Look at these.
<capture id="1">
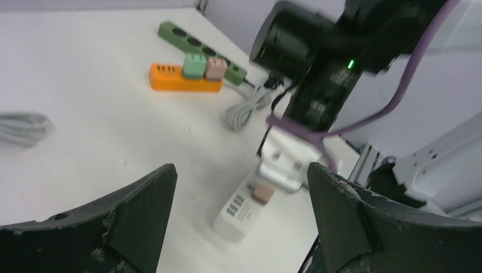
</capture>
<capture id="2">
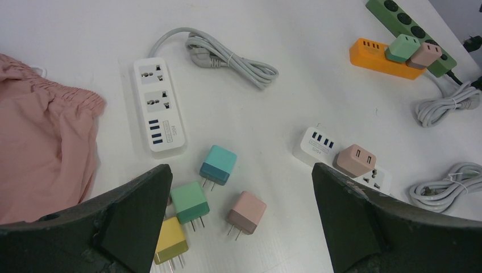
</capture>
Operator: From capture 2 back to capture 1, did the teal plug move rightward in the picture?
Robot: No.
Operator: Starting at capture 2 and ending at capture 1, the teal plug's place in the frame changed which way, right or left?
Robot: Left.
